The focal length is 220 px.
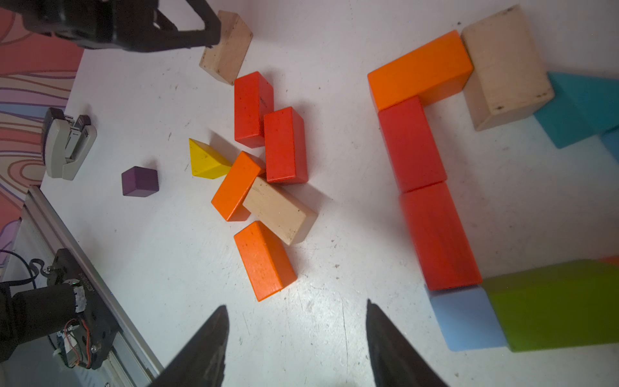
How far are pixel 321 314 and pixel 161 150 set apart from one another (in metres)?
0.281

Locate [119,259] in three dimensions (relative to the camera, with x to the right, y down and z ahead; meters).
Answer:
(-0.262, 0.089, 0.314)

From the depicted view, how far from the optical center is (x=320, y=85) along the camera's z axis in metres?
0.213

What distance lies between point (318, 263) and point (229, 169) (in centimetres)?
13.0

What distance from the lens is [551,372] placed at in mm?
135

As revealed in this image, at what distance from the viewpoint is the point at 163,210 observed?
28.6 centimetres

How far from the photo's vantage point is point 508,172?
15.0 centimetres

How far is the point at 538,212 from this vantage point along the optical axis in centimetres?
14.3

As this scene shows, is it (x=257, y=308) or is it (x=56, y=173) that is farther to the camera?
(x=56, y=173)

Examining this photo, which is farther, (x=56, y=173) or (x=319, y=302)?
(x=56, y=173)

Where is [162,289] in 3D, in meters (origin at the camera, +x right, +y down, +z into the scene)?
(-0.174, 0.113, 0.274)

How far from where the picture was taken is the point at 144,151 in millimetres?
313

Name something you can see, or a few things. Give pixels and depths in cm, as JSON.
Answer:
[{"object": "stapler", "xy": [68, 142], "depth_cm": 35.9}, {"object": "orange brick", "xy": [236, 185], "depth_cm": 20.8}]

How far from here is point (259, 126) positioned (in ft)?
0.670

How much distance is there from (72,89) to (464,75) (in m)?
0.632

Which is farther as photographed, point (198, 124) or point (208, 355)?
point (198, 124)

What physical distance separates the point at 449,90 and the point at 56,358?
629mm

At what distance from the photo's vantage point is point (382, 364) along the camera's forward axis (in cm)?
7.9
